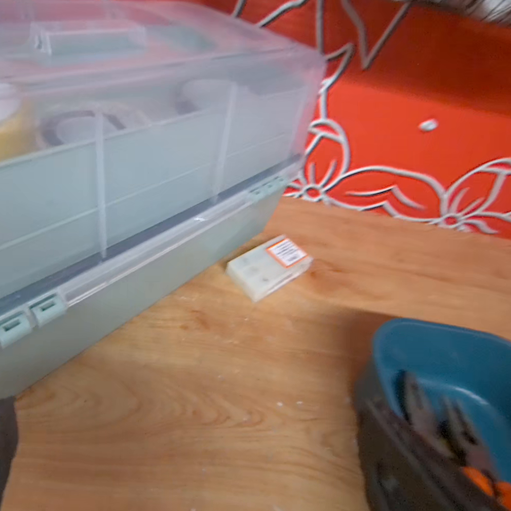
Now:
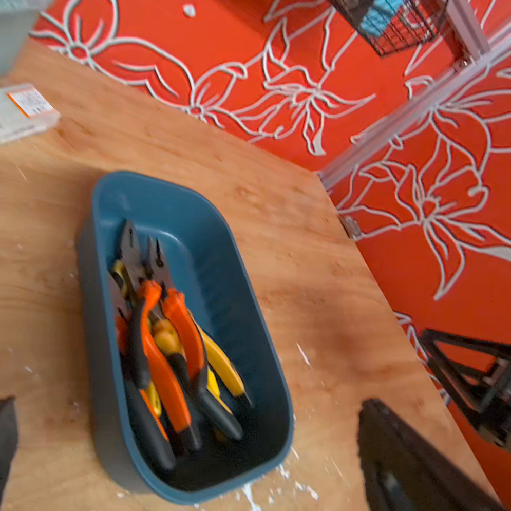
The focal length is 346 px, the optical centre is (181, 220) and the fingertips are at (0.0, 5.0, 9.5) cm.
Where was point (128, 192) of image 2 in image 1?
[406, 341]
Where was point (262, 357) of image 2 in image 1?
out of view
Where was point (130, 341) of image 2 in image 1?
out of view
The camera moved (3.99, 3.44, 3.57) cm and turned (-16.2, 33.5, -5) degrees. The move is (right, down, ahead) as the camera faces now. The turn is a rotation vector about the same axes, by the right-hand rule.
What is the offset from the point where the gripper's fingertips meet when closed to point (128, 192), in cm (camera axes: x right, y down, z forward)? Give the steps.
In image 1: (406, 341)
Lens distortion: small, but non-square pixels can throw off triangulation
Depth by eye ≈ 34.7 cm
Right of the camera ≈ -5.3 cm
Down from the camera ≈ -2.6 cm
Offset = (right, down, depth) − fingertips = (-5.3, -2.6, 34.7) − (0.0, 5.0, 9.5) = (-5.3, -7.6, 25.2) cm
Between the fingers? no
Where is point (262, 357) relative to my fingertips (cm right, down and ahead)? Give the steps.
In image 1: out of view, so can't triangulate
Depth by eye ≈ 31.5 cm
Right of the camera ≈ 7.4 cm
Down from the camera ≈ 11.7 cm
Offset = (right, down, depth) − fingertips = (7.4, 11.7, 31.5) − (0.0, 5.0, 9.5) = (7.4, 6.7, 22.0) cm
Between the fingers? no
